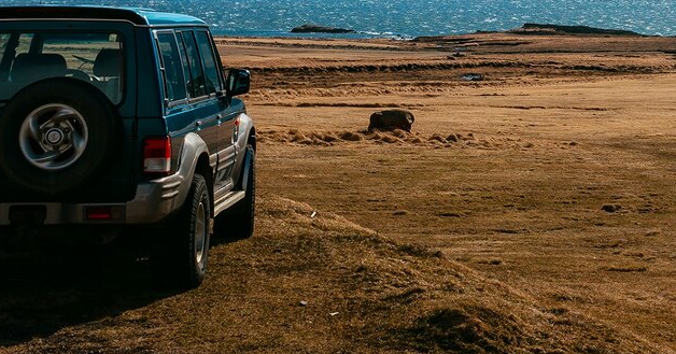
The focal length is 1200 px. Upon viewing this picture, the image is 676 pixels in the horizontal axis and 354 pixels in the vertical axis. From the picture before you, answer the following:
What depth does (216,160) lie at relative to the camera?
1113cm

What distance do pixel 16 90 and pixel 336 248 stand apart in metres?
3.64

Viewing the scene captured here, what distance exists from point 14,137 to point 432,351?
11.3 feet

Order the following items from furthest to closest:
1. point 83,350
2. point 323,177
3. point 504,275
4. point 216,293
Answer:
1. point 323,177
2. point 504,275
3. point 216,293
4. point 83,350

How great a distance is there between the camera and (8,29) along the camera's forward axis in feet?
31.8

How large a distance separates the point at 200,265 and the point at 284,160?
499 inches

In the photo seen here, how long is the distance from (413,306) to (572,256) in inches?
235

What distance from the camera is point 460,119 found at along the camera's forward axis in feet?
116

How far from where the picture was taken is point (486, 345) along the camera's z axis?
877cm

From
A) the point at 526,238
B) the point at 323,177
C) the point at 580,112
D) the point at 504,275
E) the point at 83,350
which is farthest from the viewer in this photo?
the point at 580,112

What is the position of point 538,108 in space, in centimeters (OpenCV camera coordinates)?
(693, -238, 4118)

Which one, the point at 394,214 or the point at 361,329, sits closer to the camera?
the point at 361,329

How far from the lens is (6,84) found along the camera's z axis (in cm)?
963

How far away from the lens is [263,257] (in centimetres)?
1161

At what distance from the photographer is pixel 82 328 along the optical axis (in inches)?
353

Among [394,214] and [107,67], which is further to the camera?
[394,214]

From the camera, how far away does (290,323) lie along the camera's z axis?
9305 millimetres

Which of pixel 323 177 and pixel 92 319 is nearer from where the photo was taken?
pixel 92 319

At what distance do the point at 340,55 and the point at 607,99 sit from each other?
32962 millimetres

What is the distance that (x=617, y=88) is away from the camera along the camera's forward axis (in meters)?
51.6

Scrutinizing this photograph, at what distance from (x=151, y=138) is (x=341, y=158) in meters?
14.4

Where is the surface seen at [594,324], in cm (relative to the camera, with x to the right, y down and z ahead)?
(212, 122, 992)

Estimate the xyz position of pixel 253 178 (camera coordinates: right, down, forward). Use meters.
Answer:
(-0.89, 0.01, 12.63)
